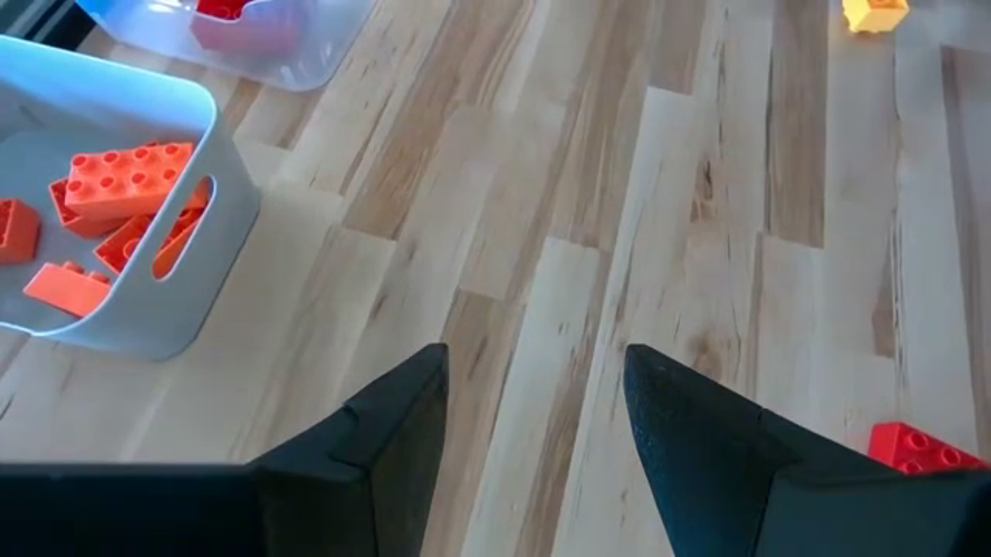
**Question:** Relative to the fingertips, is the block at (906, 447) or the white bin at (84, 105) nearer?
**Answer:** the block

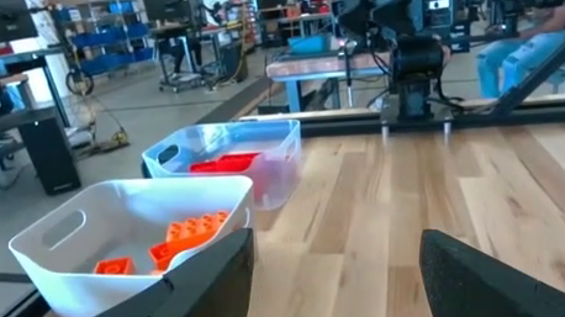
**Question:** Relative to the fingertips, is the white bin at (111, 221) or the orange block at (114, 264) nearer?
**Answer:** the orange block

